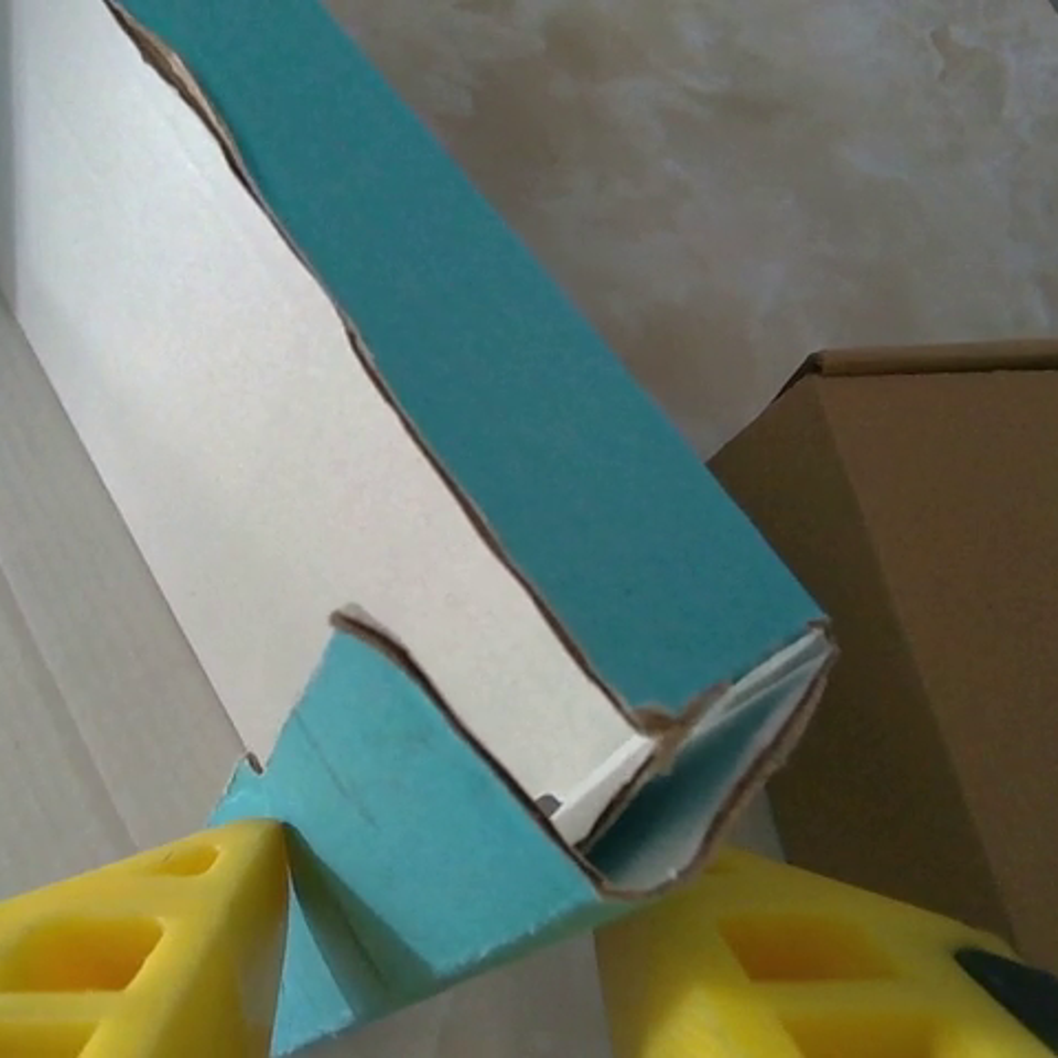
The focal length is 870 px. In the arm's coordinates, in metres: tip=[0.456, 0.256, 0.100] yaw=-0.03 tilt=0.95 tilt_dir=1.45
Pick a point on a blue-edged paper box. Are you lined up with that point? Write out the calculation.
Blue-edged paper box: at (508, 655)
Spot straight below the gripper: (442, 866)
Offset right in the picture ≈ 0.001 m
Offset up in the picture ≈ 0.010 m
Picture right, in the arm's axes = (cos(yaw), sin(yaw)) = (cos(-0.03), sin(-0.03)) = (1.000, -0.030)
Picture up, in the arm's axes = (-sin(yaw), cos(yaw)) = (0.030, 1.000)
Move = offset right × picture right + offset up × picture up = 0.001 × (1.000, -0.030) + 0.010 × (0.030, 1.000) = (0.001, 0.010) m
New position = tip + move = (0.456, 0.256) + (0.001, 0.010) = (0.457, 0.266) m
Length of the move = √(0.001² + 0.010²) = 0.010 m
Lined up (within 0.02 m)? 0.010 < 0.02, so yes
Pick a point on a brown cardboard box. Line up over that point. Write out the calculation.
Brown cardboard box: at (948, 490)
Spot straight below the gripper: (442, 866)
Offset right in the picture ≈ 0.104 m
Offset up in the picture ≈ 0.073 m
Picture right, in the arm's axes = (cos(yaw), sin(yaw)) = (cos(-0.03), sin(-0.03)) = (1.000, -0.030)
Picture up, in the arm's axes = (-sin(yaw), cos(yaw)) = (0.030, 1.000)
Move = offset right × picture right + offset up × picture up = 0.104 × (1.000, -0.030) + 0.073 × (0.030, 1.000) = (0.106, 0.070) m
New position = tip + move = (0.456, 0.256) + (0.106, 0.070) = (0.562, 0.326) m
Length of the move = √(0.106² + 0.070²) = 0.127 m
Already lined up (within 0.02 m)? 0.127 ≥ 0.02, so no
